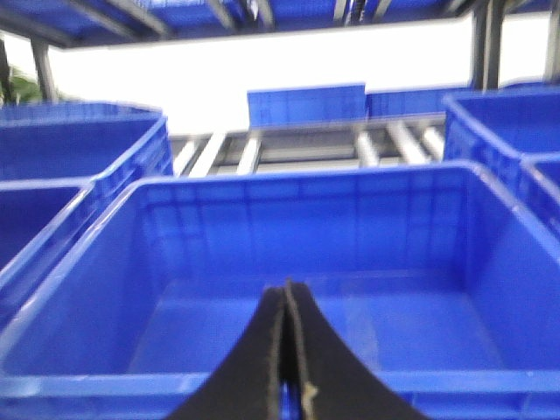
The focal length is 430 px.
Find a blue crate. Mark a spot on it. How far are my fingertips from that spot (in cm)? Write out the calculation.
Where the fingertips would meet: at (288, 318), depth ≈ 11.7 cm
Blue crate: at (335, 102), depth ≈ 154.3 cm
Forward = object depth − fingertip depth = 154.3 − 11.7 = 142.6 cm
Right of the fingertips ≈ 20.5 cm
Down from the fingertips ≈ -38.0 cm
Total distance = √(forward² + right² + down²) = √(142.6² + 20.5² + (-38.0)²) = 149.0 cm
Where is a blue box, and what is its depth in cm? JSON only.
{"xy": [66, 207], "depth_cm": 49.8}
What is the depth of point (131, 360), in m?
0.49
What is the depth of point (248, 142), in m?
1.21
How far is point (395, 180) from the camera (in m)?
0.53
